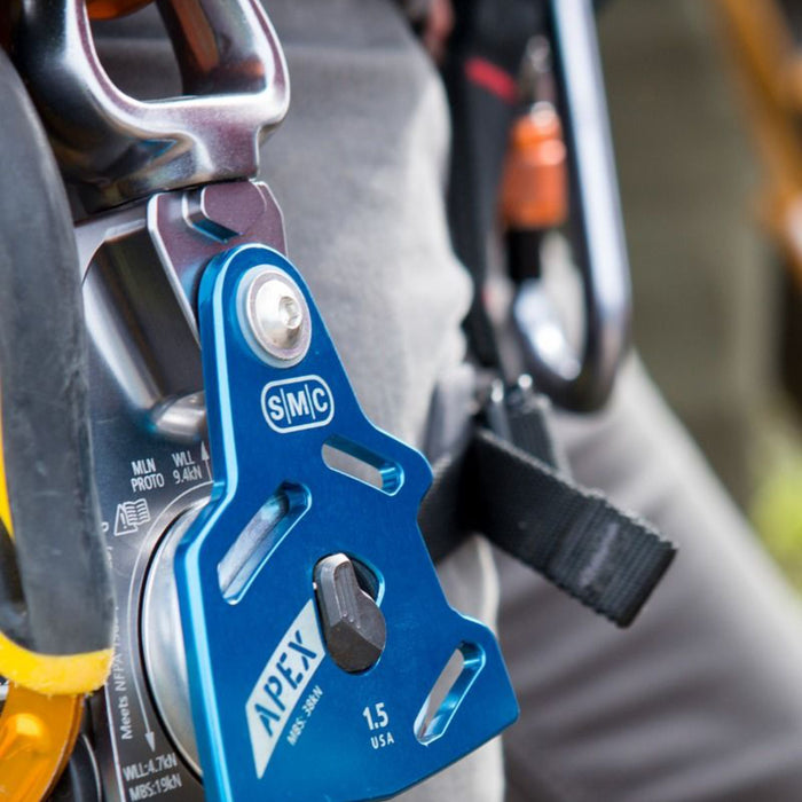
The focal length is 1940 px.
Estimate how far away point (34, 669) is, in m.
0.35
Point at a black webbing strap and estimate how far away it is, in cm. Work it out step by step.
Location: (544, 525)
Endpoints: (434, 465), (657, 582)
Apparent size = √((657 - 434)² + (582 - 465)²) = 252 px
Actual size ≈ 6.5 cm
Depth = focal length · actual size / apparent size = 1940 · 6.5 / 252 = 50.0 cm
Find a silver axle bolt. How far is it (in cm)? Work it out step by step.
Location: (275, 316)
Endpoints: (259, 267), (290, 366)
Apparent size = √((290 - 259)² + (366 - 267)²) = 104 px
Actual size ≈ 2.1 cm
Depth = focal length · actual size / apparent size = 1940 · 2.1 / 104 = 39.2 cm
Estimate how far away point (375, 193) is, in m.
0.51
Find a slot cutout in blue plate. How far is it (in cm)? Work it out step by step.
Location: (260, 540)
Endpoints: (221, 592), (300, 485)
Apparent size = √((300 - 221)² + (592 - 485)²) = 133 px
Actual size ≈ 2.7 cm
Depth = focal length · actual size / apparent size = 1940 · 2.7 / 133 = 39.4 cm
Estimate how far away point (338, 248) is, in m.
0.49
